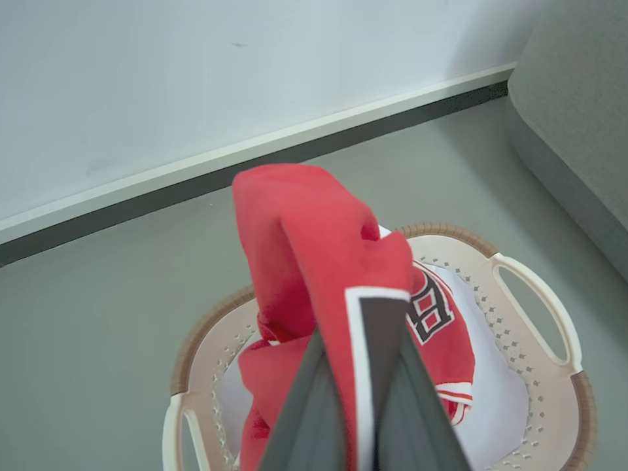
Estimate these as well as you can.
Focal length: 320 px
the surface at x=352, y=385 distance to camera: 6.1 cm
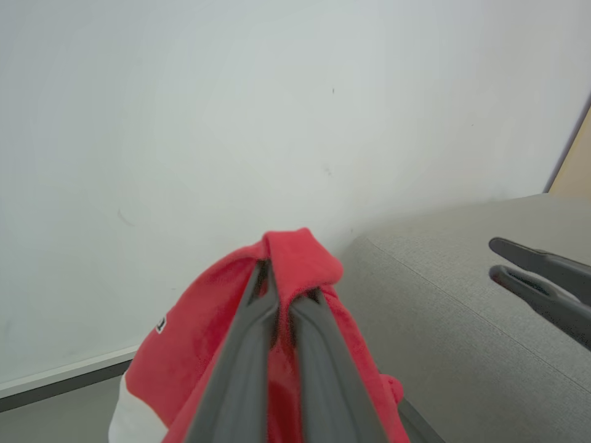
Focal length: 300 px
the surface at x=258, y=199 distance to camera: 63.7 cm
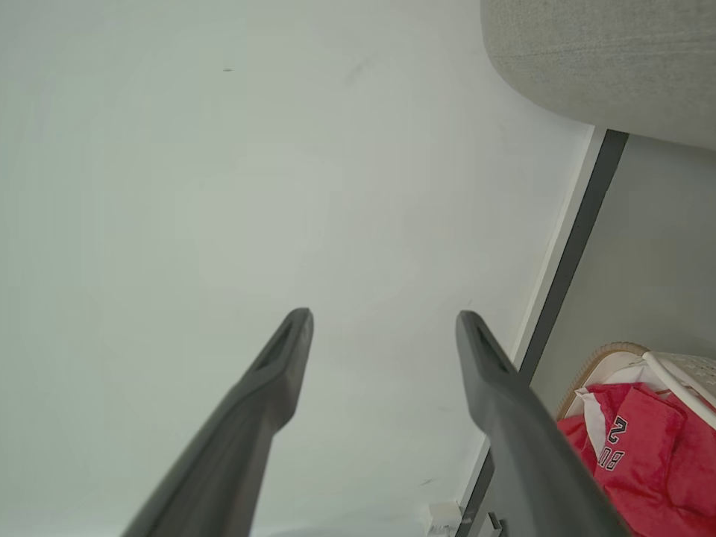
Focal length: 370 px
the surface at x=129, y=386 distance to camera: 68.3 cm
